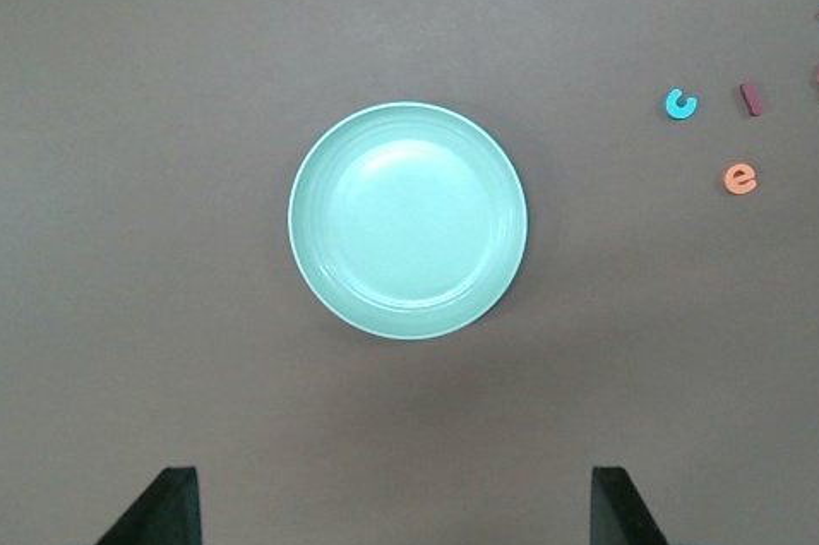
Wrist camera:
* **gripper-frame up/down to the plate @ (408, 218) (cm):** 4 up
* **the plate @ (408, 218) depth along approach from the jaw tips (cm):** 41
